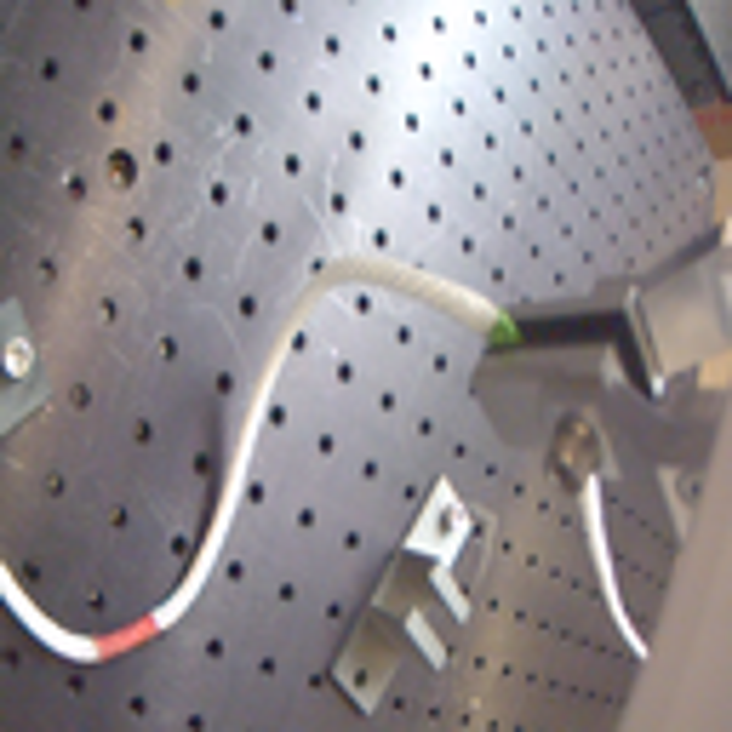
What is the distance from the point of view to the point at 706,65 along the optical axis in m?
0.888

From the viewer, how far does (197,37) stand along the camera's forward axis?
21.8 cm

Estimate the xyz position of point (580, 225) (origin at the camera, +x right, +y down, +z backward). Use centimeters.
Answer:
(13.3, -6.9, -36.4)

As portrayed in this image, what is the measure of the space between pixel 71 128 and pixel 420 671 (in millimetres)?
240

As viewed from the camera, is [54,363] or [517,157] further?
[517,157]

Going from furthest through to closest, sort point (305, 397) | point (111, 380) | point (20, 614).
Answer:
point (305, 397), point (111, 380), point (20, 614)

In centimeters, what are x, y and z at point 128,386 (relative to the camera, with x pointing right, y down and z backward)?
(-8.7, 0.4, -20.4)

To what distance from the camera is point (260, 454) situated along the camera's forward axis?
0.235 m

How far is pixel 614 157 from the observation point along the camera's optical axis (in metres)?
0.392

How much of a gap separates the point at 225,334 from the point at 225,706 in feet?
0.369

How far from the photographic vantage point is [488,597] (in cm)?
31.3

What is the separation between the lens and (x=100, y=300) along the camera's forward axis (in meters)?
0.198

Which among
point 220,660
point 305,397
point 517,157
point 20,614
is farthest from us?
point 517,157

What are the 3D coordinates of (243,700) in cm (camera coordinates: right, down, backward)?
(-5.3, 10.2, -22.9)

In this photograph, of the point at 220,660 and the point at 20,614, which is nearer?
the point at 20,614

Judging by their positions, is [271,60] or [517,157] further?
[517,157]

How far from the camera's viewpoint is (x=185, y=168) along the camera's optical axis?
0.709 feet

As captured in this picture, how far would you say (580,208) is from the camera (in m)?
0.364

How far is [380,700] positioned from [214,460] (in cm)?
12.1

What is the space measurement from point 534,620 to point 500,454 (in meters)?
0.085

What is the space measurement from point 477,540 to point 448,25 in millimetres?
205

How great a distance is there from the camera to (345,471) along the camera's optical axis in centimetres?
25.9

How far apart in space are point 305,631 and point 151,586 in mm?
70
